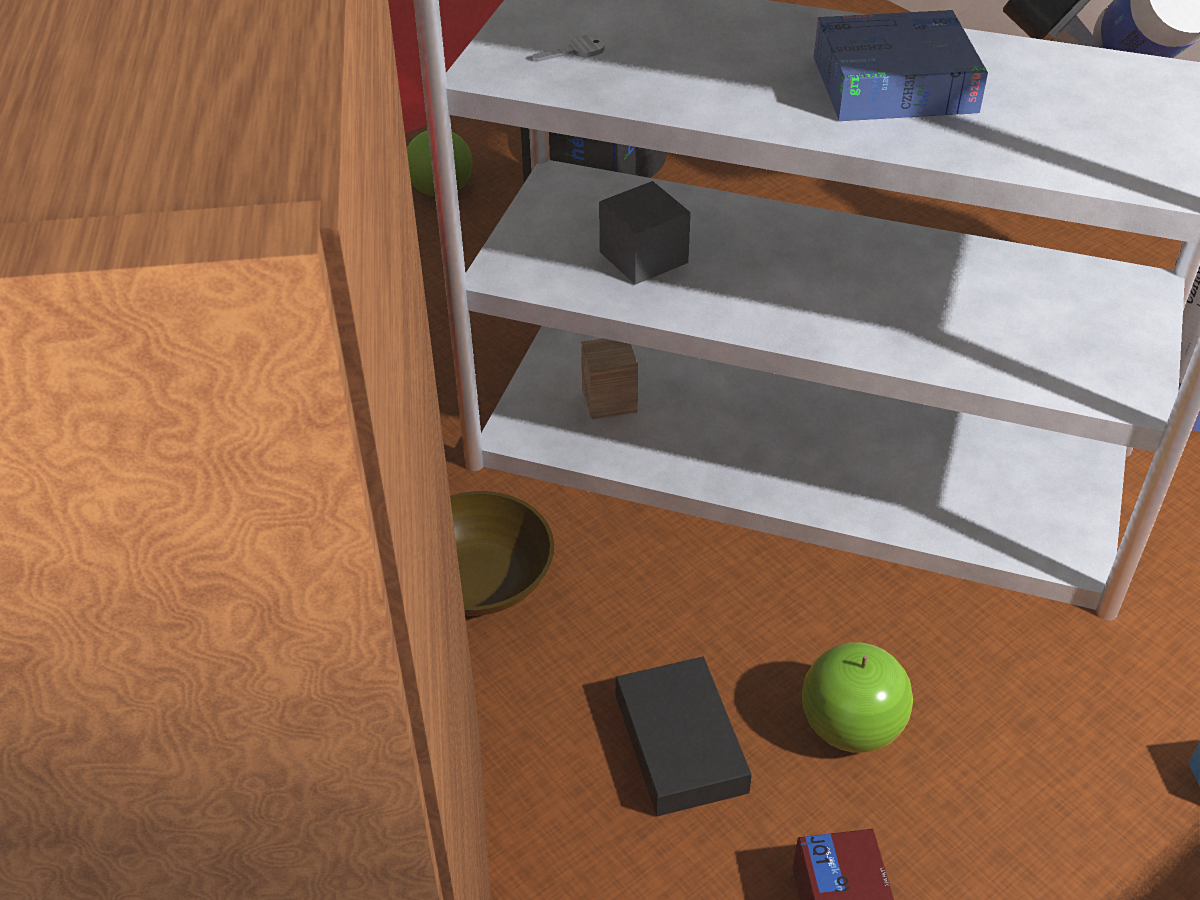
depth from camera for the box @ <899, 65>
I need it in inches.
Around 31.0 inches.

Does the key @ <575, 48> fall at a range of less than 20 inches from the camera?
no

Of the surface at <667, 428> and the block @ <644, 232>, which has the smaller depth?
The block @ <644, 232>, it seems.

